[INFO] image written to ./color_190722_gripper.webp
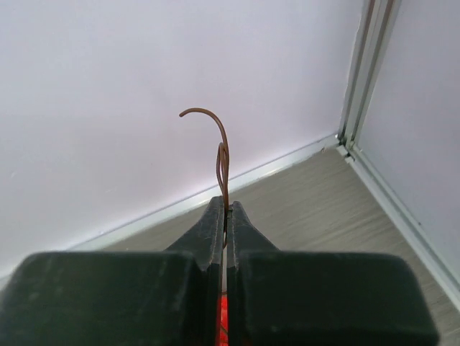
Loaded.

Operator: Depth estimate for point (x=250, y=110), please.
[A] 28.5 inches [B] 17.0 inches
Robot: [B] 17.0 inches
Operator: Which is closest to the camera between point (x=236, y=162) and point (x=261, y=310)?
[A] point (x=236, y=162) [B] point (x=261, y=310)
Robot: [B] point (x=261, y=310)
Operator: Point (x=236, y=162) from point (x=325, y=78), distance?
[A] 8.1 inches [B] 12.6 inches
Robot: [A] 8.1 inches
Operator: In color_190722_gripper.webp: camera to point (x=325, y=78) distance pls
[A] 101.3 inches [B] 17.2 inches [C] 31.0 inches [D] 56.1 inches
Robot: [B] 17.2 inches
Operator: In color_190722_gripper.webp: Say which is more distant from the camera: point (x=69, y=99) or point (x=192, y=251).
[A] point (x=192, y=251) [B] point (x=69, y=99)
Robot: [B] point (x=69, y=99)
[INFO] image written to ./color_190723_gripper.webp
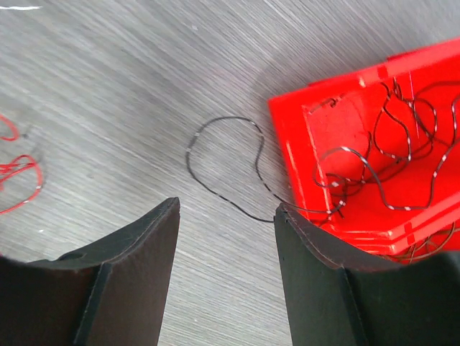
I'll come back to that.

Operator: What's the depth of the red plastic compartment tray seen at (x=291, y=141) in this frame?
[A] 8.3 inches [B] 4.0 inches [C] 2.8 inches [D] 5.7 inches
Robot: [A] 8.3 inches
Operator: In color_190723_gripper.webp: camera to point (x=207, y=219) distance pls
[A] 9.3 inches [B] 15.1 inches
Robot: [A] 9.3 inches
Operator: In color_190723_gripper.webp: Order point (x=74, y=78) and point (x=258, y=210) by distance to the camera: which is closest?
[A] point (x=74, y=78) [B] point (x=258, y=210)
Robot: [A] point (x=74, y=78)
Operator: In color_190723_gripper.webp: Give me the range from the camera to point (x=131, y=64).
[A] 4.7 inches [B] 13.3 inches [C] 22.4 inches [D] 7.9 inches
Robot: [D] 7.9 inches
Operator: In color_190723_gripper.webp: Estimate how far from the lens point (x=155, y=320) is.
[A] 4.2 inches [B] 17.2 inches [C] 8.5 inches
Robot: [A] 4.2 inches
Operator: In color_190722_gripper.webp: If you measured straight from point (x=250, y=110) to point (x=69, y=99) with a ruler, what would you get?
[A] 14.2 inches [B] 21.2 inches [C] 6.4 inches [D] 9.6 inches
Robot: [D] 9.6 inches
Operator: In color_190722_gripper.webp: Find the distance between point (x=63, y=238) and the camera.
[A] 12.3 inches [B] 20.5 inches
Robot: [B] 20.5 inches
